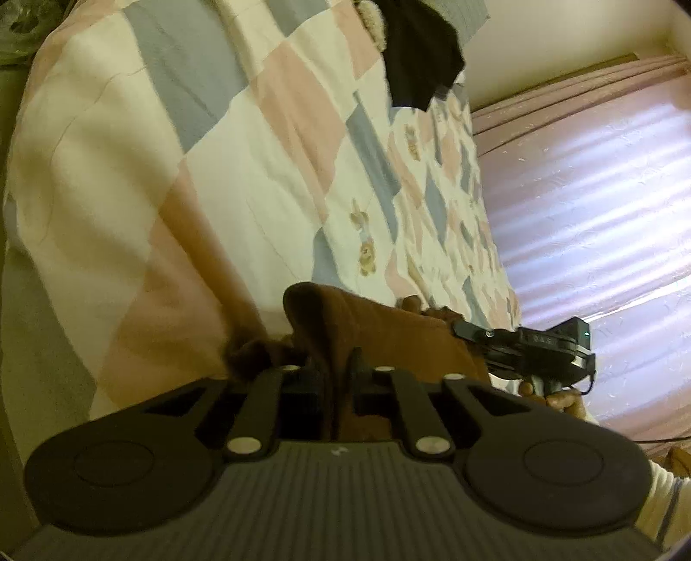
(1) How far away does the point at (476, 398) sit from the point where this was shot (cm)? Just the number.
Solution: 7.4
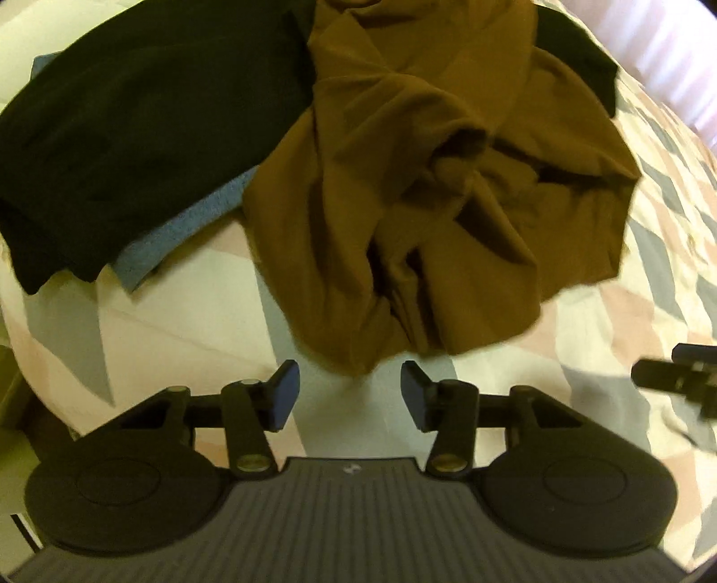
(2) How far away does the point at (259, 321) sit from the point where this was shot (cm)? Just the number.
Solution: 20.1
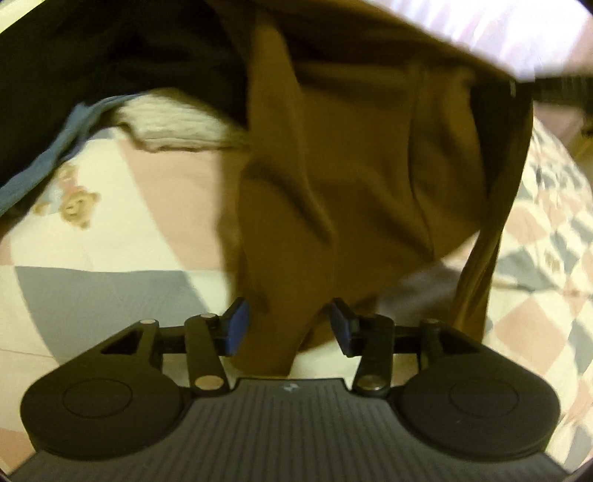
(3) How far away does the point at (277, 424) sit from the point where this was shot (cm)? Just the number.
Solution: 4.7
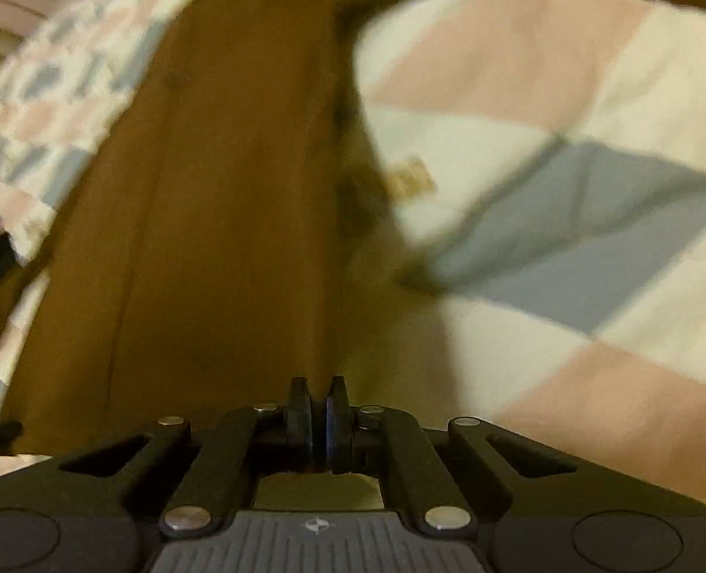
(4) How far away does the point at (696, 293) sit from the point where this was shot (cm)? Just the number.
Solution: 16.1
